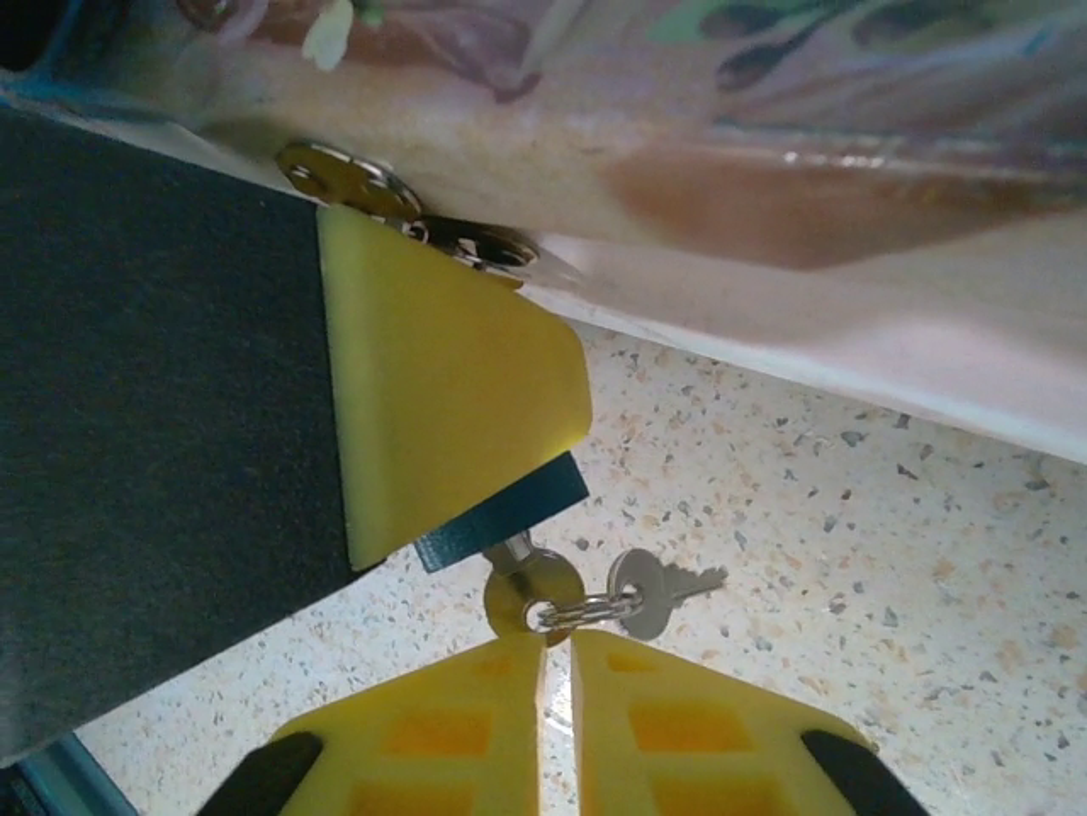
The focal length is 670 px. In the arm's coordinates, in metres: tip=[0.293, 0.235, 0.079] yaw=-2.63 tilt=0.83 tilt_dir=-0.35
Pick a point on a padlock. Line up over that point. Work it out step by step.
Padlock: at (505, 514)
Going straight down, the gripper lands at: (734, 601)
Offset right in the image ≈ -0.002 m
Offset up in the image ≈ 0.021 m
Image right, in the arm's axes = (cos(yaw), sin(yaw)) = (cos(-2.63), sin(-2.63)) = (-0.872, -0.490)
Image up, in the arm's axes = (-sin(yaw), cos(yaw)) = (0.490, -0.872)
Move = offset right * image right + offset up * image up = -0.002 * (-0.872, -0.490) + 0.021 * (0.490, -0.872) = (0.012, -0.017) m
New position = tip + move = (0.293, 0.235) + (0.012, -0.017) = (0.305, 0.218) m
Distance to move = sqrt(0.012^2 + (-0.017)^2) = 0.021 m
Lined up already (within 0.02 m)? 0.021 >= 0.02, so no
